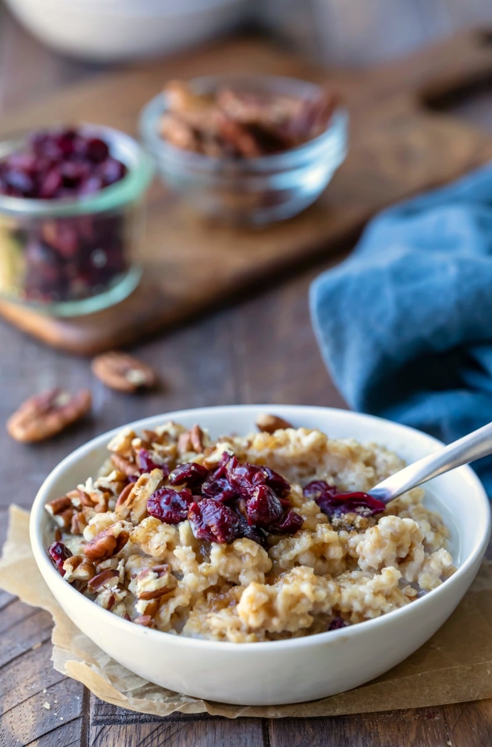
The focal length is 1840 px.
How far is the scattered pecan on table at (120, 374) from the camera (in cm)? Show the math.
Edge pixels: (94, 358), (153, 387)
Actual span ≈ 2.8 cm
Span in pixels = √((153 − 94)² + (387 − 358)²) = 66 px
Depth = focal length × actual span / span in pixels = 1840 × 2.8 / 66 = 78.1 cm
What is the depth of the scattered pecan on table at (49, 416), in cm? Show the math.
Edge pixels: (6, 430), (91, 398)
Actual span ≈ 3.8 cm
Span in pixels = √((91 − 6)² + (430 − 398)²) = 91 px
Depth = focal length × actual span / span in pixels = 1840 × 3.8 / 91 = 76.8 cm
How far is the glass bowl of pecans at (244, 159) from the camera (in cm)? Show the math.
Edge pixels: (140, 139), (348, 139)
Actual span ≈ 9.9 cm
Span in pixels = 348 − 140 = 208 px
Depth = focal length × actual span / span in pixels = 1840 × 9.9 / 208 = 87.6 cm
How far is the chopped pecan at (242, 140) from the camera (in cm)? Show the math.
Edge pixels: (221, 120), (258, 156)
Actual span ≈ 2.4 cm
Span in pixels = √((258 − 221)² + (156 − 120)²) = 52 px
Depth = focal length × actual span / span in pixels = 1840 × 2.4 / 52 = 84.9 cm
